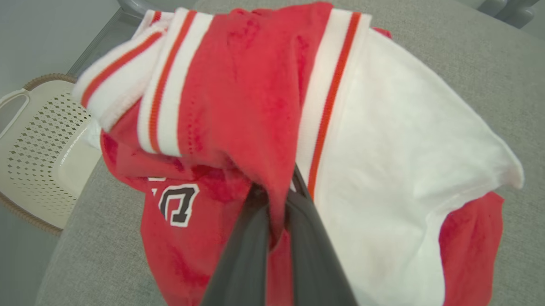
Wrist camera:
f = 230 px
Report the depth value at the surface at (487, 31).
23.2 cm
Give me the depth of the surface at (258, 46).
9.9 cm
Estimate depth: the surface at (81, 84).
10.1 cm
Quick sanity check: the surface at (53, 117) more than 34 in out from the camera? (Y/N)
N
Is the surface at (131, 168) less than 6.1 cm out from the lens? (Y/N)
N
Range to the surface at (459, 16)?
23.6 cm
